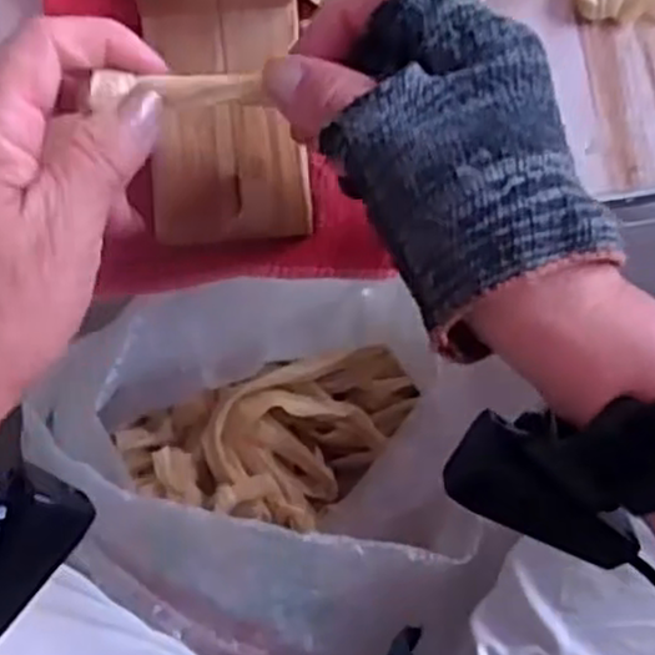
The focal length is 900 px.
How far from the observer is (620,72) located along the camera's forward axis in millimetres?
391

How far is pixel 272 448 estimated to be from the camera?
683 millimetres

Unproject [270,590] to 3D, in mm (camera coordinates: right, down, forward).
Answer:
(-36, 166, 545)

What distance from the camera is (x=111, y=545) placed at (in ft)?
1.861

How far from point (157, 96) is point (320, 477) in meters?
0.432

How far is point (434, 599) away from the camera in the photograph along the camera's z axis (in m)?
0.523

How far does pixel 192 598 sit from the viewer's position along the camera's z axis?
1.838 feet

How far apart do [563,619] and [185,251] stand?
10.05 inches

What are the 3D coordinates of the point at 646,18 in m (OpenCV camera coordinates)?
(0.131, -0.123, 0.392)

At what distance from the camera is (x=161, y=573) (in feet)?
1.844

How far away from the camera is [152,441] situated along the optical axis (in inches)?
26.98

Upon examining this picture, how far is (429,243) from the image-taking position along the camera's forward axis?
0.268 m

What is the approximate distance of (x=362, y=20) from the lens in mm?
297

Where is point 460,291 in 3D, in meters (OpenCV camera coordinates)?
(0.038, -0.009, 0.263)
